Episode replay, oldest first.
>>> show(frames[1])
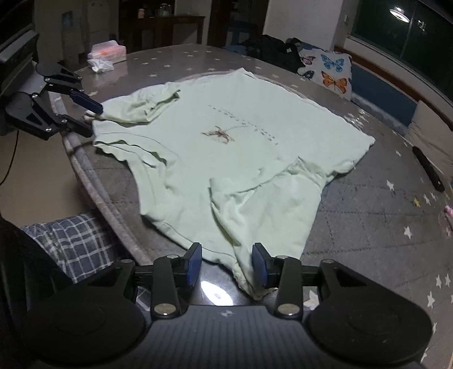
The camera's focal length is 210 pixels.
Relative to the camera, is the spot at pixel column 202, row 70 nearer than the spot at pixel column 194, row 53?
yes

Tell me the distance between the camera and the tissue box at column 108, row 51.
48 centimetres

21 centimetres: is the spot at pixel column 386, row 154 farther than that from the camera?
yes

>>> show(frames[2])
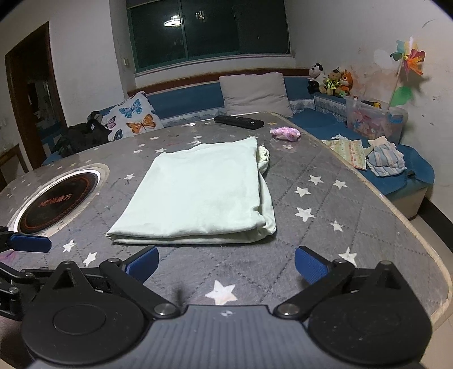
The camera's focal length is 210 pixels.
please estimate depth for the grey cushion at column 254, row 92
166 centimetres

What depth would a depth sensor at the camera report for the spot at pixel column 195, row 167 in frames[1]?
23 centimetres

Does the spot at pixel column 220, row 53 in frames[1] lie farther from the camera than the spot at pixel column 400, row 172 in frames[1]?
yes

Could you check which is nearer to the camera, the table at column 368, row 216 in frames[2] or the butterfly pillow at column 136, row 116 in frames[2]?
the table

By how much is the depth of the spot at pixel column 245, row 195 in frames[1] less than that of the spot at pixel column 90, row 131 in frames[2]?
126 centimetres

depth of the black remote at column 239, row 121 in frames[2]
53 centimetres

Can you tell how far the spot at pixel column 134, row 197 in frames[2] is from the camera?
27 centimetres

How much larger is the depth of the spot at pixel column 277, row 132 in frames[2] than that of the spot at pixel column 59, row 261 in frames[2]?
22 centimetres

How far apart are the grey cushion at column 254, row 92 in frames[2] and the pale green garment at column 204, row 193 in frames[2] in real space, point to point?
171 centimetres

